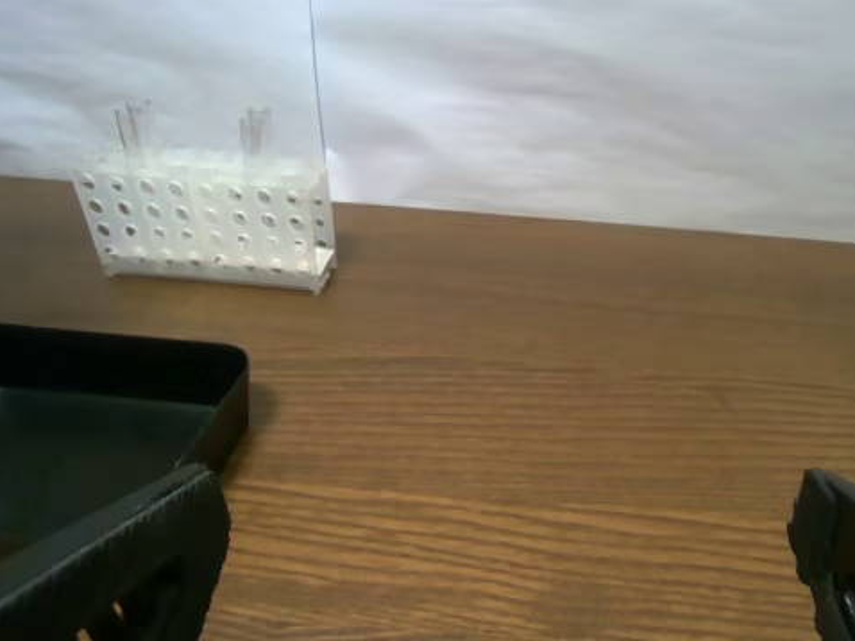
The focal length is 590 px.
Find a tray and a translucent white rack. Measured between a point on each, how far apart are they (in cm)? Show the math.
Tray: pixel (77, 410), depth ≈ 34.0 cm
Translucent white rack: pixel (197, 213), depth ≈ 44.0 cm
Difference in the image plane ≈ 13.5 cm
Depth difference = 44.0 - 34.0 = 10.0 cm
Straight-line distance = √(difference in the image plane² + depth difference²) = √(13.5² + 10.0²) = 16.8 cm
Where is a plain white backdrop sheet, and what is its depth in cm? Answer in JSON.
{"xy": [838, 119], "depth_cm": 56.4}
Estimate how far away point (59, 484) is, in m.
0.296
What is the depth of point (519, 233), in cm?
59.2
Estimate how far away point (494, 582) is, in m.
0.269
